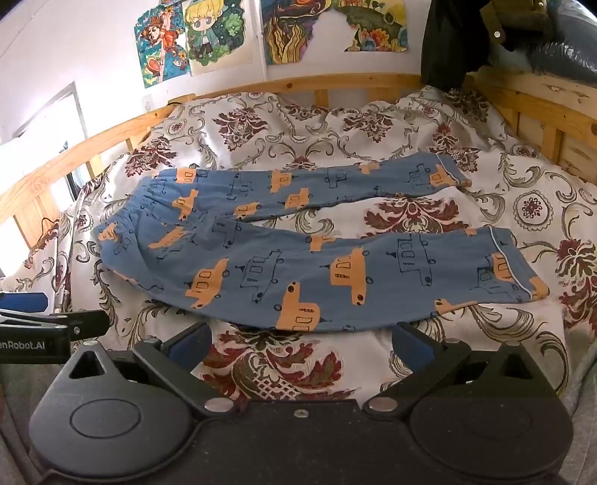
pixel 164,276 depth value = 35.4 cm
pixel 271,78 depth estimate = 88.7 cm
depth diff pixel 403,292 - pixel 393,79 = -49.8 cm
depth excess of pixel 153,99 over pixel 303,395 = 73.2 cm
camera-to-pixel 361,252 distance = 34.2 cm
